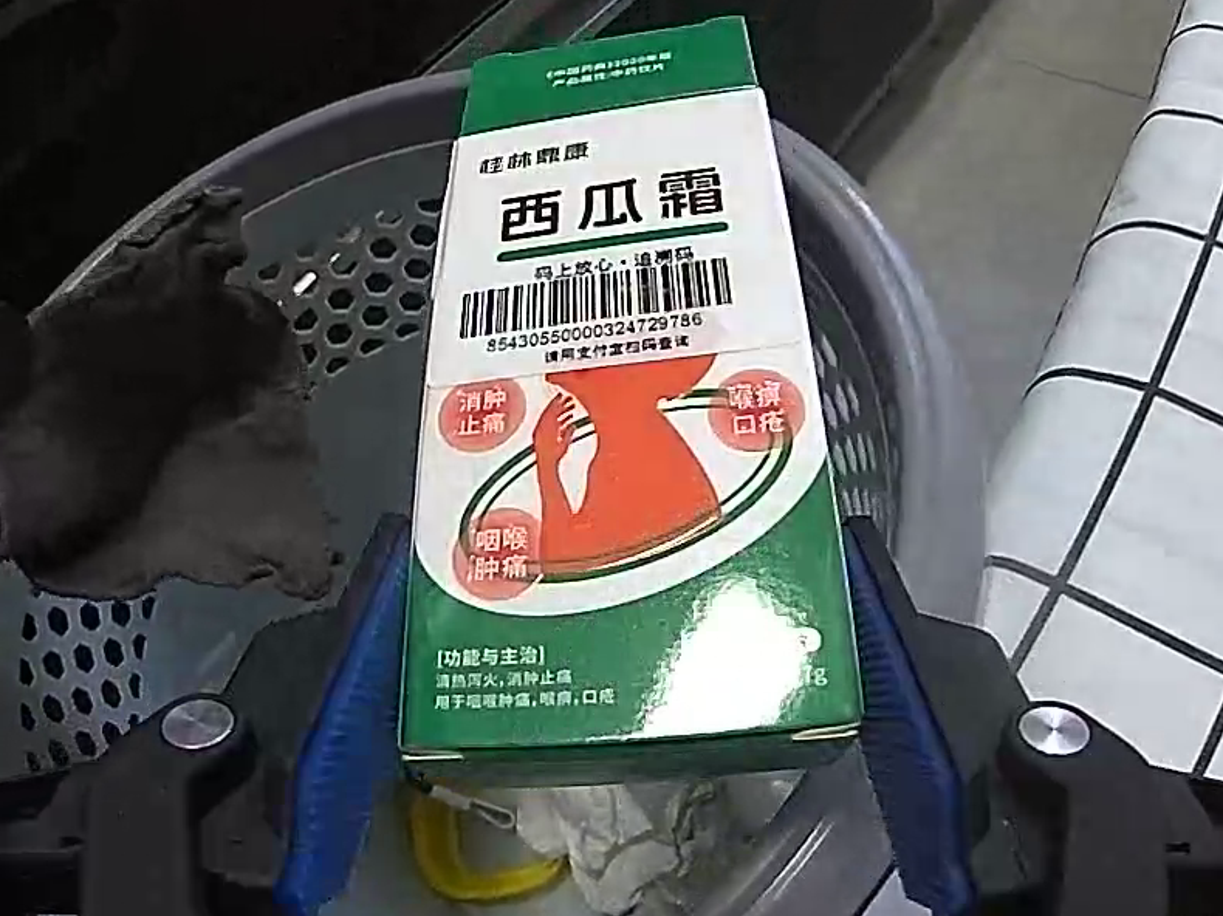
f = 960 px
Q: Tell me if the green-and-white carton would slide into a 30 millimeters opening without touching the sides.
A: nope
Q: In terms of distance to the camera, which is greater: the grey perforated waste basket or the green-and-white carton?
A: the grey perforated waste basket
